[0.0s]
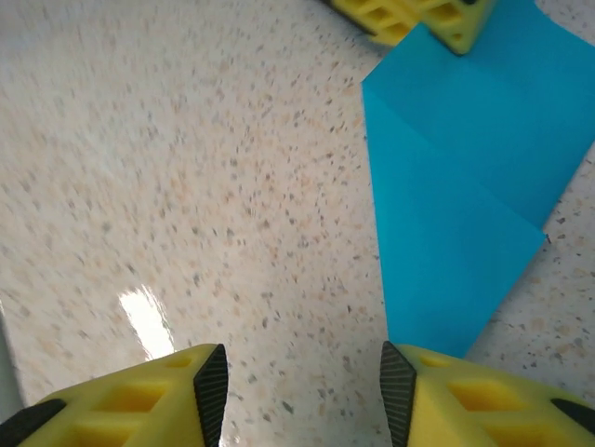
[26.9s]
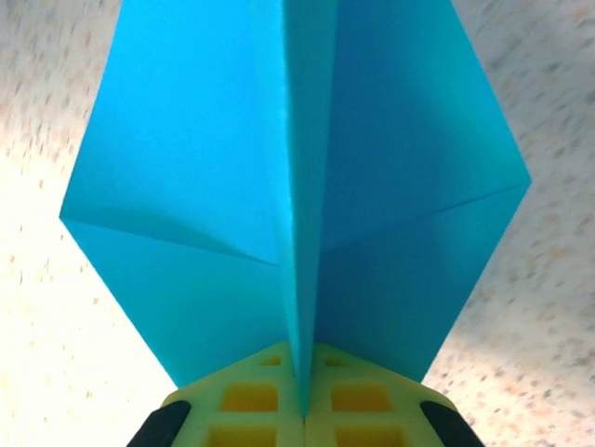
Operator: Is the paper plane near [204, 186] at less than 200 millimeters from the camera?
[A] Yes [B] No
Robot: A
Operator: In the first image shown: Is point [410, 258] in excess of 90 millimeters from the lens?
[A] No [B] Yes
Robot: B
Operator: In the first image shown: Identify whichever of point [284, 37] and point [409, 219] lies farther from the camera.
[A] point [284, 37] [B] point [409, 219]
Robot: A
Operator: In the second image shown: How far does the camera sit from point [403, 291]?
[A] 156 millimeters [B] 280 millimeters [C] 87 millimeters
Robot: C
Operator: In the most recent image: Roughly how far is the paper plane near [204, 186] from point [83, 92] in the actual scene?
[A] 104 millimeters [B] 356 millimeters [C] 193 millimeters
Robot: A
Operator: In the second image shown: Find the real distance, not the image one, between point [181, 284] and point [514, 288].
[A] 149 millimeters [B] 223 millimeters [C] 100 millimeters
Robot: C
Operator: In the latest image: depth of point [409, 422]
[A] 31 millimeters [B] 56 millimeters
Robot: B
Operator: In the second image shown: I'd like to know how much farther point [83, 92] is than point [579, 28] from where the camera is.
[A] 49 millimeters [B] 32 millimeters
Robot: A
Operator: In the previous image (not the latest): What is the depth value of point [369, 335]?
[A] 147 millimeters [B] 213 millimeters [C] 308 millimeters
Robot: A
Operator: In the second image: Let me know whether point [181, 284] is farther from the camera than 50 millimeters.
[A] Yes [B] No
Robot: A
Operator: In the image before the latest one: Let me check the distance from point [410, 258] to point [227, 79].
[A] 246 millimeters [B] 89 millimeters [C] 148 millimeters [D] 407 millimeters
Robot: C
